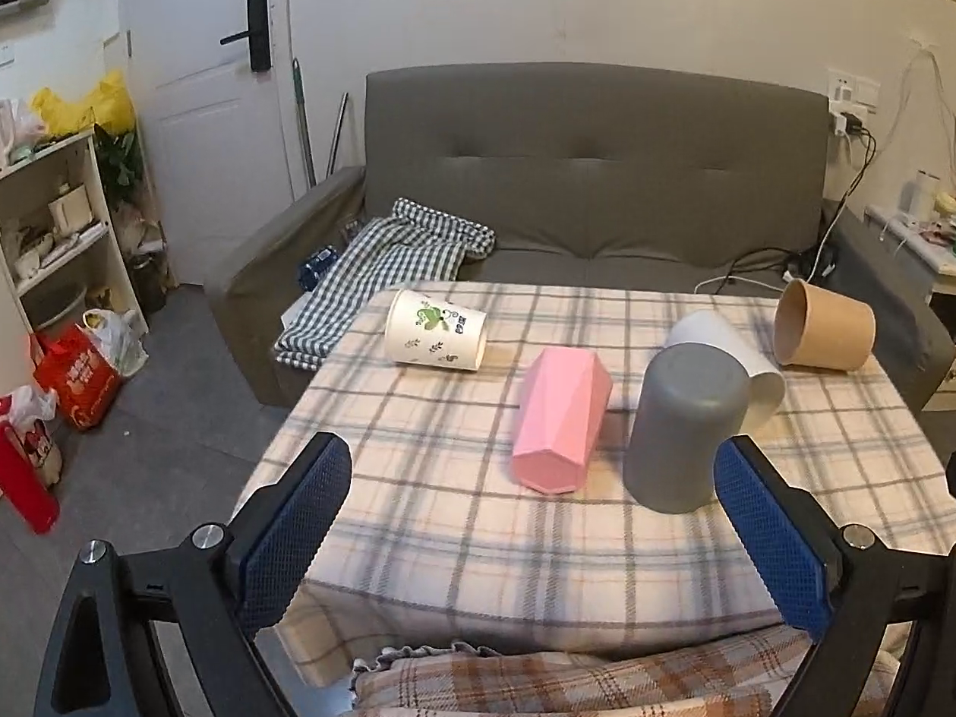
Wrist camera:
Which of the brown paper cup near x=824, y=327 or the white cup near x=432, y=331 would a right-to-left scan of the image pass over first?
the brown paper cup
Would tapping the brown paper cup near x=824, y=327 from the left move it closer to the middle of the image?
no
